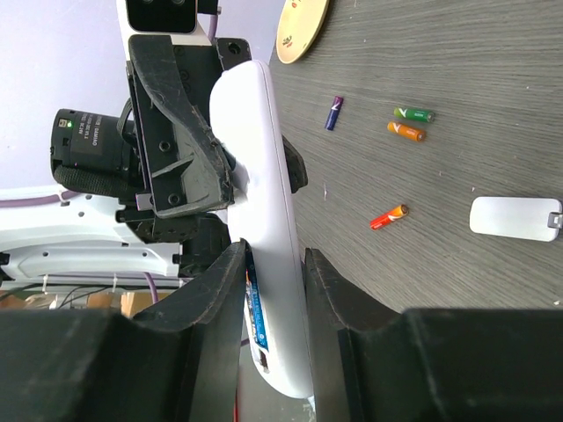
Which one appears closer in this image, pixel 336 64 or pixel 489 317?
pixel 489 317

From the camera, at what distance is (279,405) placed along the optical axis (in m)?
0.464

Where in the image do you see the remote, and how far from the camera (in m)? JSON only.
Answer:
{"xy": [259, 158], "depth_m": 0.128}

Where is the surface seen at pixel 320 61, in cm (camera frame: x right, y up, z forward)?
(5.3, 21.0, 48.2)

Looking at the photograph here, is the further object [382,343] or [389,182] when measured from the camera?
[389,182]

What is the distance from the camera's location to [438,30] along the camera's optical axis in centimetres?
30.9

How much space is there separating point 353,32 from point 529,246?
0.324 meters

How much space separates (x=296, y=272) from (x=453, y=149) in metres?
0.216

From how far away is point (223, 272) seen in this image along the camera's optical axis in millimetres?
108

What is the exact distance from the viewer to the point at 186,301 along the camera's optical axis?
8.5 cm

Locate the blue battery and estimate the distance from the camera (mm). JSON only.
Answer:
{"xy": [256, 308], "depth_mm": 136}

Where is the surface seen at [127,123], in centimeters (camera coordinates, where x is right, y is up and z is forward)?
(-11.6, 6.5, 25.6)

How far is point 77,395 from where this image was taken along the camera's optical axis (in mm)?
30

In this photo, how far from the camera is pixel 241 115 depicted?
13.1 centimetres

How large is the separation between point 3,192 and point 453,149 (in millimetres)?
417

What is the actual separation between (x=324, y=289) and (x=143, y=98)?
0.151 meters

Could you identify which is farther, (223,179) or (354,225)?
(354,225)

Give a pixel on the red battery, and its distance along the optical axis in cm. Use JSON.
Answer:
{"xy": [387, 217], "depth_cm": 32.5}

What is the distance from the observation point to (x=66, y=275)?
0.698 m

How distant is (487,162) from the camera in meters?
0.256

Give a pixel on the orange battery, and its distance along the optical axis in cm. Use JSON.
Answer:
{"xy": [405, 131], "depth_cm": 31.7}
